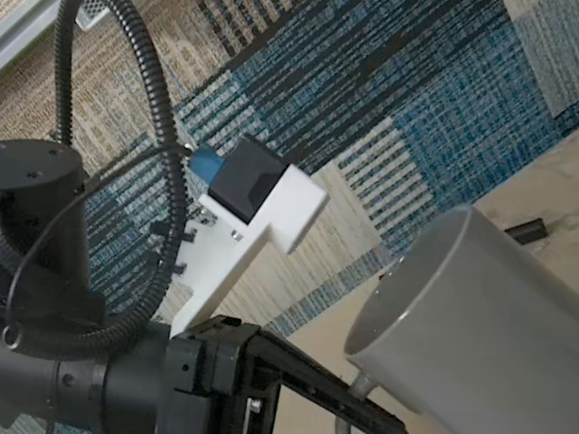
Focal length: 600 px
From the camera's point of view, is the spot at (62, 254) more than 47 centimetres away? no
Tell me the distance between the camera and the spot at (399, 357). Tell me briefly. 24.1 centimetres.
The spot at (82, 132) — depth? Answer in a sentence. The depth is 61.0 centimetres.
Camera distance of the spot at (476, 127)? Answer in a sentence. The depth is 70.2 centimetres.
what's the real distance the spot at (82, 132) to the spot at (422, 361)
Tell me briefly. 47.7 centimetres or so.
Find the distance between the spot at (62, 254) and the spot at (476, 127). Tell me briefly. Best guess: 54.5 centimetres.
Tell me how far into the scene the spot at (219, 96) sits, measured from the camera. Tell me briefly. 63.6 centimetres, roughly.
